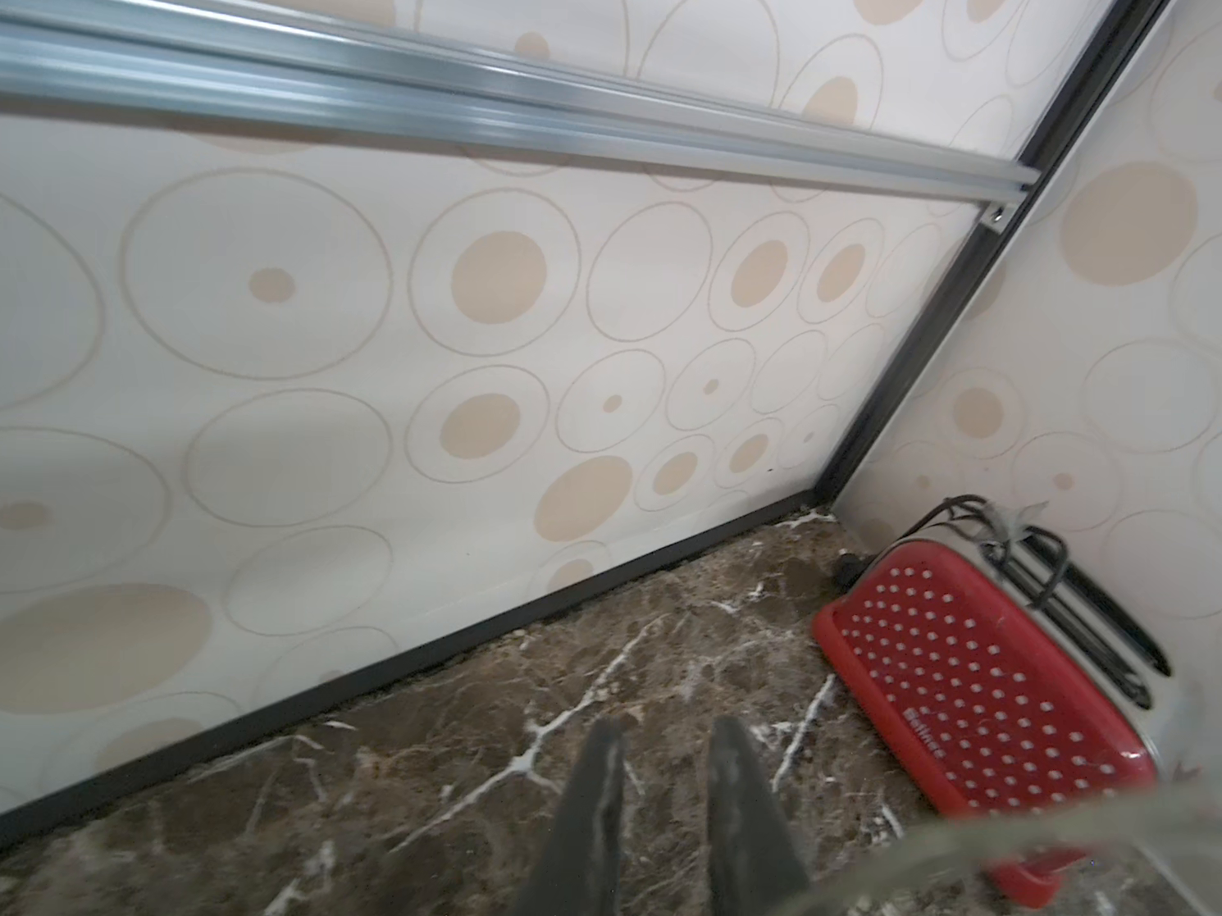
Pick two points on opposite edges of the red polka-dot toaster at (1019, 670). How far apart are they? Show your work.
Physical span ≈ 23.1 cm
Edges: (903, 765), (1110, 597)
Span in the image = √((1110 - 903)² + (765 - 597)²) = 267 px
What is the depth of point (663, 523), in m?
0.646
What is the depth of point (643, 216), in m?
0.354
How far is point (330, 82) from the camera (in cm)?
19.9
